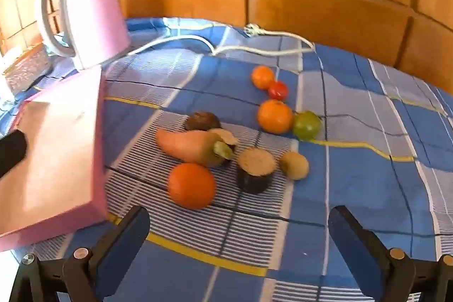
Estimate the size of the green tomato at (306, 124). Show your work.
Physical size ~ 3.3 cm
Edge pixels: (306, 110), (306, 140)
Apparent size = 140 - 110 = 30 px
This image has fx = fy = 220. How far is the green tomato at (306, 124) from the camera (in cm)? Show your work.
Distance from the camera = focal length * physical size / apparent size = 220 * 3.3 / 30 = 24.2 cm
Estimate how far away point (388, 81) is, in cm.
38.7
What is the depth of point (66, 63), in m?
0.35
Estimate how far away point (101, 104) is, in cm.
24.0
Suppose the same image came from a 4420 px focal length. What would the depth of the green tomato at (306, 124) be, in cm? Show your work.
Distance from the camera = focal length * physical size / apparent size = 4420 * 3.3 / 30 = 486.2 cm
